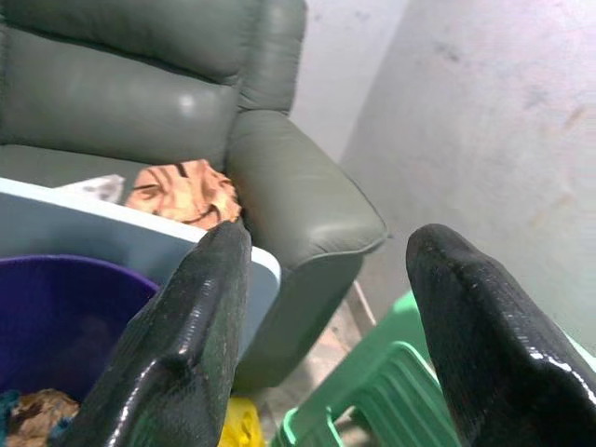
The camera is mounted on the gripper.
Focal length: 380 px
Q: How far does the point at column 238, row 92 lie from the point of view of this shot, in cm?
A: Around 101.6 centimetres.
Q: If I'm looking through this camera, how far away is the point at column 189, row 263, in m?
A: It's 0.074 metres away.
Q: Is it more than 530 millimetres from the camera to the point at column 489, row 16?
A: Yes
